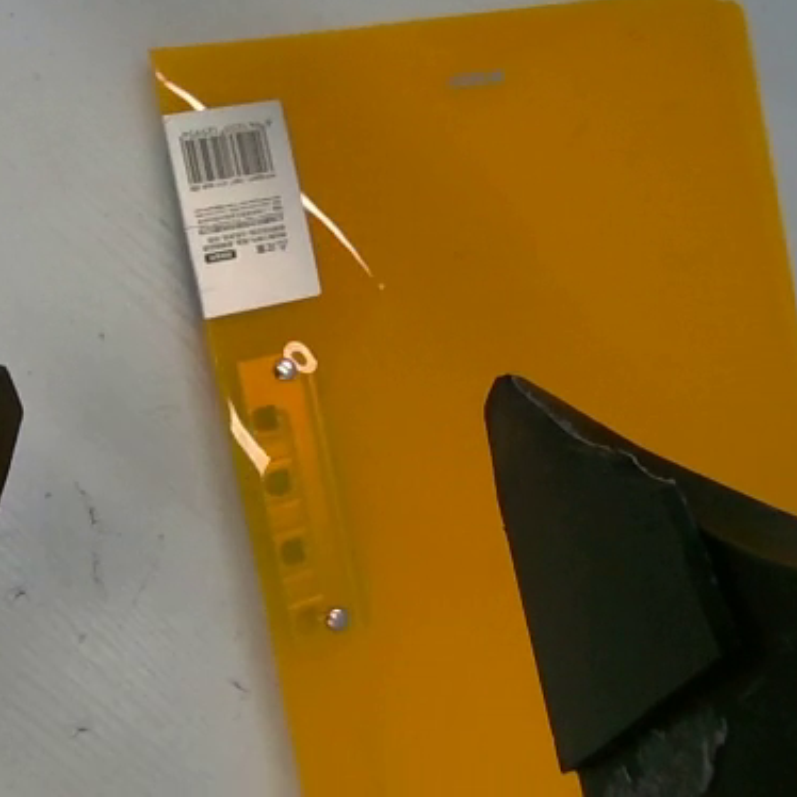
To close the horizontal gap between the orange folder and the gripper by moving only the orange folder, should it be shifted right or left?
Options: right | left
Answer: left
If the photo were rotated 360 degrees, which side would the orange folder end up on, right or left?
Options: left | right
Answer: right
